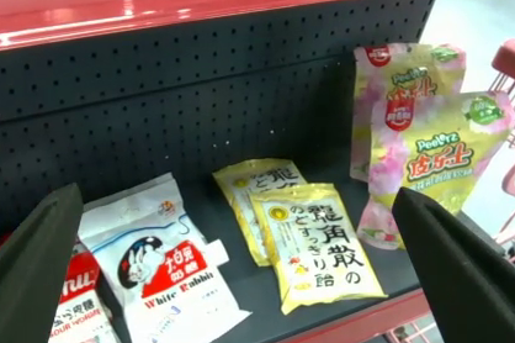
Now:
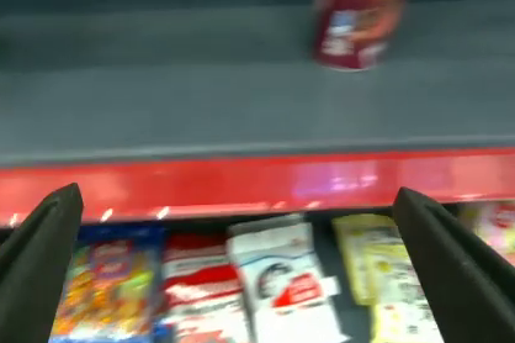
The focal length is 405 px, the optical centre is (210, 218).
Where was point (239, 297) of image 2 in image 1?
[93, 296]
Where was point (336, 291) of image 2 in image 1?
[226, 257]
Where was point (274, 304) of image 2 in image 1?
[146, 291]
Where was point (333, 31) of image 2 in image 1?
out of view
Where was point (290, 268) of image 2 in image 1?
[160, 240]
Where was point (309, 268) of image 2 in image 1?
[187, 235]
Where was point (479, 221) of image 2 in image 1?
[374, 128]
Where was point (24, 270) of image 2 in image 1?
on the gripper
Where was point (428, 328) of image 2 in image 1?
[343, 275]
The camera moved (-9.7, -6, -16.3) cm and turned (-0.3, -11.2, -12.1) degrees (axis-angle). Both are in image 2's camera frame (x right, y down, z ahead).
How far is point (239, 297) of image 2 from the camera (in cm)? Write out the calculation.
Same point in image 1: (93, 296)
Lens distortion: small
Corrected for the turn = (93, 296) rotated by (0.3, 11.2, 12.1) degrees = (162, 274)
Shift in x = 162 - 239 = -77 px
Pixels from centre = 162 - 210 = -48 px
Depth = (focal length * move right - pixels from centre * move ahead) / shift = (405 * (-9.7) - (-48) * (-16.3)) / (-77) = (-3928.5 - 782.4) / (-77) = -4710.9 / (-77) = 61.2 cm
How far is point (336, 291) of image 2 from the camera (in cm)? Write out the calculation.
Same point in image 1: (226, 257)
Lens distortion: small
Corrected for the turn = (226, 257) rotated by (0.3, 11.2, 12.1) degrees = (298, 267)
Shift in x = 298 - 336 = -38 px
Pixels from centre = 298 - 210 = 88 px
Depth = (focal length * move right - pixels from centre * move ahead) / shift = (405 * (-9.7) - 88 * (-16.3)) / (-38) = (-3928.5 - (-1434.4)) / (-38) = -2494.1 / (-38) = 65.6 cm
